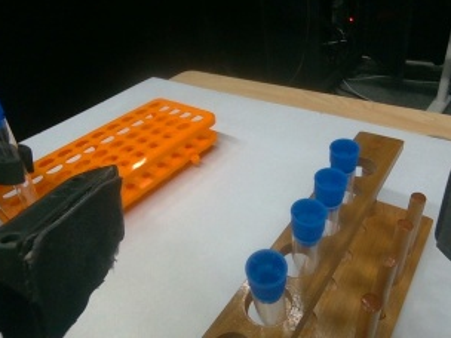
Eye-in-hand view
If y counts upward from the bottom of the image, does min(y of the blue cap at pixel [266, 266], y of the blue-capped test tube at pixel [307, 211]) equal the y of the blue cap at pixel [266, 266]?
(A) no
(B) yes
Answer:
B
Is the orange rack at pixel [157, 138] most distant from the left or right edge of the photo?
(A) right
(B) left
Answer:
A
